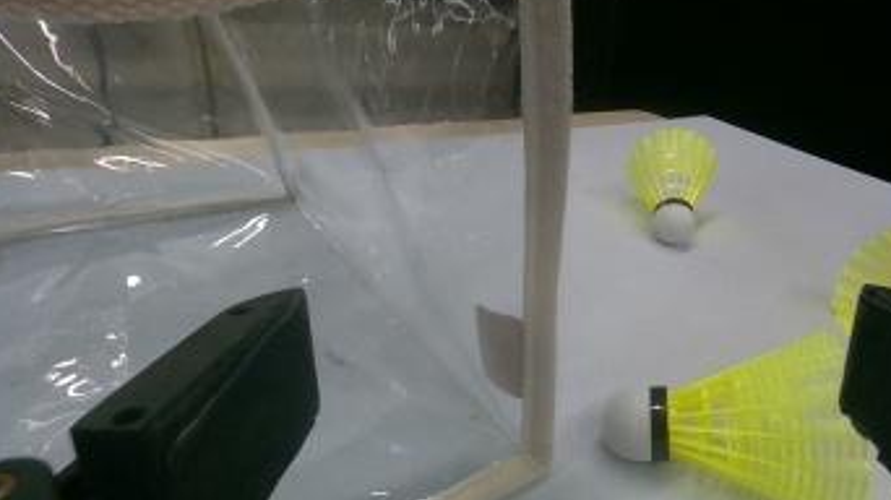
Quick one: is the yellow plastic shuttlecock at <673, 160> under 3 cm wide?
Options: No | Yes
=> No
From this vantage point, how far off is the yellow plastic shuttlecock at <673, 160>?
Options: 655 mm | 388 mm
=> 388 mm
